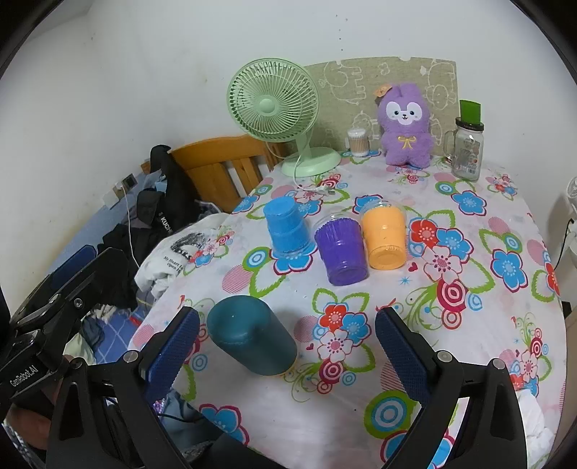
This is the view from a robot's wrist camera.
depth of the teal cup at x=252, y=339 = 16.9 cm.
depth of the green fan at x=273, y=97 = 39.7 cm.
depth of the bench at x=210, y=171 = 91.6 cm.
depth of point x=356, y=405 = 18.3 cm.
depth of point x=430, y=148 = 42.4 cm.
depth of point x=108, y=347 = 71.7 cm.
